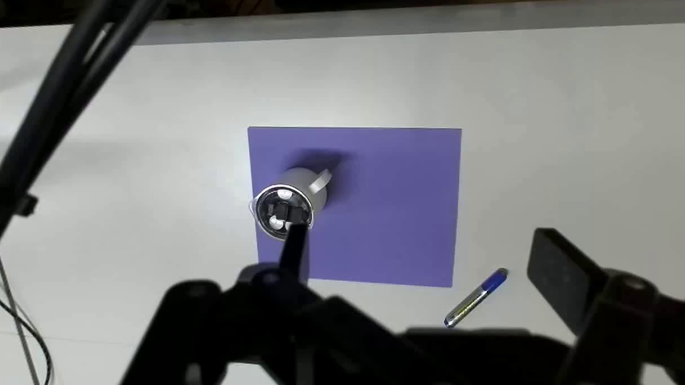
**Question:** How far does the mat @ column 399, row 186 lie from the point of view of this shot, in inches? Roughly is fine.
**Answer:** Estimated at 25 in.

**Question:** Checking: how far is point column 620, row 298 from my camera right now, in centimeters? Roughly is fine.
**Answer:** Estimated at 11 cm.

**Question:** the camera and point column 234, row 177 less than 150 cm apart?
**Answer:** yes

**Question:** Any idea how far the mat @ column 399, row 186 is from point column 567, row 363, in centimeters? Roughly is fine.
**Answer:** Roughly 57 cm.

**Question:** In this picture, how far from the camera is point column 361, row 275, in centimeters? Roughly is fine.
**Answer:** Approximately 70 cm.

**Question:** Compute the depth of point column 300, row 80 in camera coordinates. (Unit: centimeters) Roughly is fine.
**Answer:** About 61 cm from the camera.

